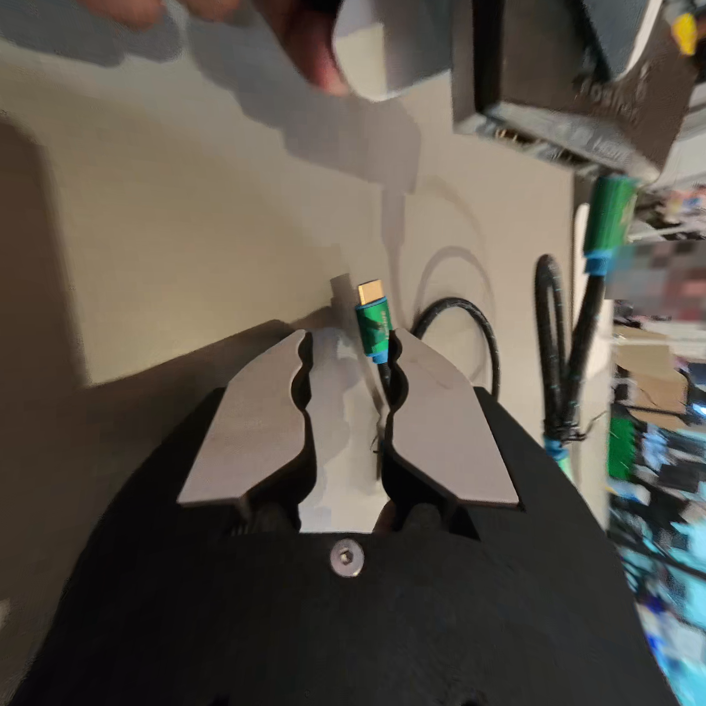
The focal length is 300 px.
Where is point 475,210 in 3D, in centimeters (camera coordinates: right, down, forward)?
(9.6, -11.2, 23.2)

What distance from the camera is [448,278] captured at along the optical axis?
0.714ft

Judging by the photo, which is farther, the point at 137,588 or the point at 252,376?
the point at 252,376

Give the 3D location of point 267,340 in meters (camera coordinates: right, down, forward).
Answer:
(-0.040, -0.006, 0.138)

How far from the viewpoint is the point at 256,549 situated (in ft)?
0.167

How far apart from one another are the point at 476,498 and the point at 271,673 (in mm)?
45

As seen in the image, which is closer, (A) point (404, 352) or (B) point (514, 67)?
(B) point (514, 67)

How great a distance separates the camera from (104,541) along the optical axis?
0.183ft

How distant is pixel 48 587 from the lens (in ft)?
0.323

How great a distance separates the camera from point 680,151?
1870 mm

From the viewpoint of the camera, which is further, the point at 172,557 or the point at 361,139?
the point at 361,139

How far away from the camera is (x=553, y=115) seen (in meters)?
0.082

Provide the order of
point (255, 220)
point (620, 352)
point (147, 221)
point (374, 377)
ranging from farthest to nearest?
point (620, 352) > point (374, 377) > point (255, 220) > point (147, 221)

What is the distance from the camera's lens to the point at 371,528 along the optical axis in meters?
0.187

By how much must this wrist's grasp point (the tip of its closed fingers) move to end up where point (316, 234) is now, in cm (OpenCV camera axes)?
(-1.7, -5.2, 0.5)

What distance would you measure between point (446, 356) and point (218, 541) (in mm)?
198

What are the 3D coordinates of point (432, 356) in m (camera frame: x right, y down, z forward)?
(0.029, 0.001, 0.108)

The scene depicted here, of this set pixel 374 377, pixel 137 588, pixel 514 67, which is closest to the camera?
pixel 137 588

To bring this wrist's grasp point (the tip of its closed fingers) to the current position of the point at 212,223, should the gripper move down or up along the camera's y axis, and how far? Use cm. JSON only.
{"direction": "up", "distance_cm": 4.4}

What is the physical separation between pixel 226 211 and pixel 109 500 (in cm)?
11.8

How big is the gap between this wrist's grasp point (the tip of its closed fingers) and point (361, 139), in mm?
110

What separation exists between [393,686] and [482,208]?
0.899 ft

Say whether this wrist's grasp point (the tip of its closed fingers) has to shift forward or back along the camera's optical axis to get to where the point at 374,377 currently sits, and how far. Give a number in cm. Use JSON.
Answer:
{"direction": "forward", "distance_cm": 3.6}

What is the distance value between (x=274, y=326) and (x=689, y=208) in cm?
429.9

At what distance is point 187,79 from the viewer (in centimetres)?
11.1

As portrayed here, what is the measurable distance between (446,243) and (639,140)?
119 mm

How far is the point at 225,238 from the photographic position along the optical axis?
0.407 feet
